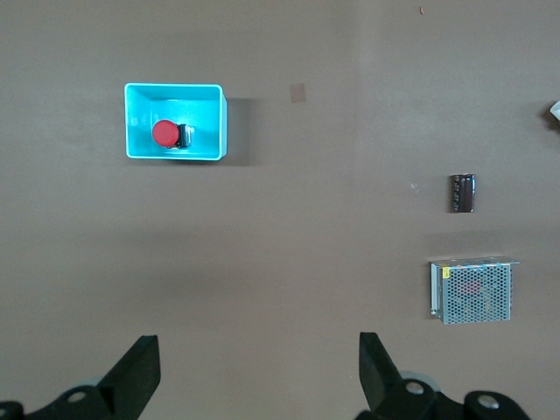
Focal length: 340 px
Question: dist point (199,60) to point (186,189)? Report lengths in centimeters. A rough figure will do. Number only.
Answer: 21

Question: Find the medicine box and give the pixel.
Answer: not in view

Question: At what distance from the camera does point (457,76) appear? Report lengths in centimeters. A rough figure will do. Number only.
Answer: 54

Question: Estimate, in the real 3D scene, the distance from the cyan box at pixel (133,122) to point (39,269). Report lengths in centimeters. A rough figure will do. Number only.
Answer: 33

